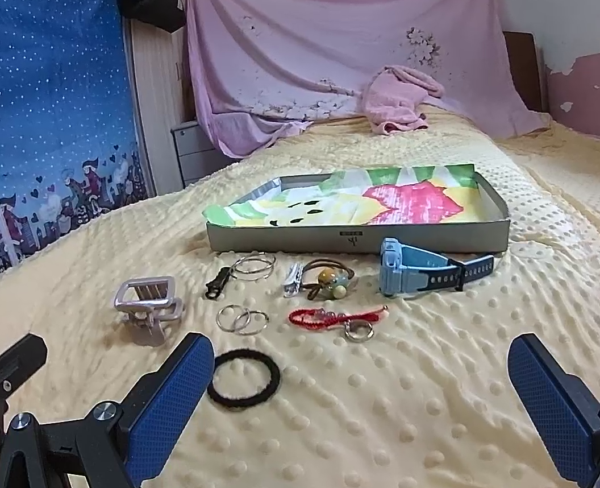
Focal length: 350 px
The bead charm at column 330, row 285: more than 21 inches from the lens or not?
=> nope
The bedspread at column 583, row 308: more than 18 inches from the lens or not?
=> nope
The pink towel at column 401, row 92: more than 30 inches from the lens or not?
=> yep
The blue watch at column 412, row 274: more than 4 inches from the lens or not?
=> yep
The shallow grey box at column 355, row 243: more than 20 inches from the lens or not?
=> nope
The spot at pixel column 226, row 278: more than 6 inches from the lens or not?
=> yep
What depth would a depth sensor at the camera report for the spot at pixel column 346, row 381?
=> about 7.6 inches
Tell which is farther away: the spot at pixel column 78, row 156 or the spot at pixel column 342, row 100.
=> the spot at pixel column 342, row 100
